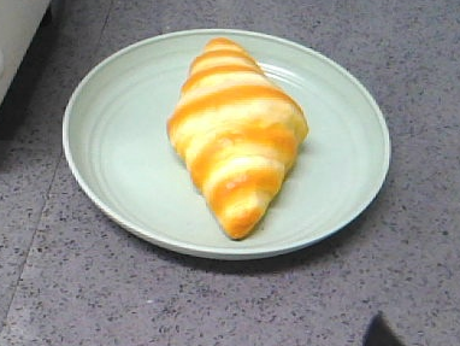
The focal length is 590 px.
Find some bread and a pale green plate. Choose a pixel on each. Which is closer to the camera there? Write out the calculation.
Bread: pixel (237, 130), depth ≈ 32.7 cm
Pale green plate: pixel (124, 164), depth ≈ 36.4 cm
Compare the depths: 32.7 < 36.4
Answer: bread
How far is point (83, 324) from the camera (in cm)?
29.9
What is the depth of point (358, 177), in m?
0.35
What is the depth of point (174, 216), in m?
0.34
